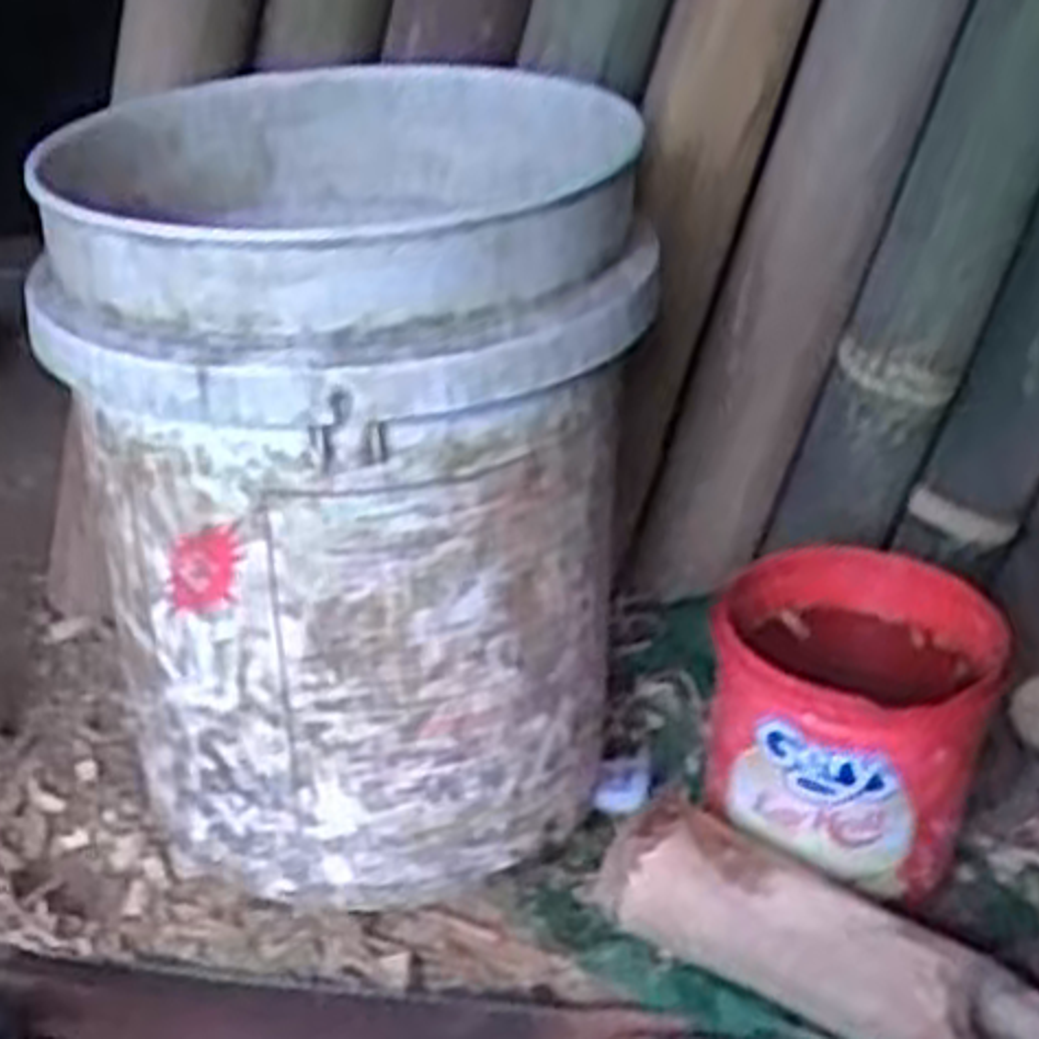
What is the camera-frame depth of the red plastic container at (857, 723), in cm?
88.7
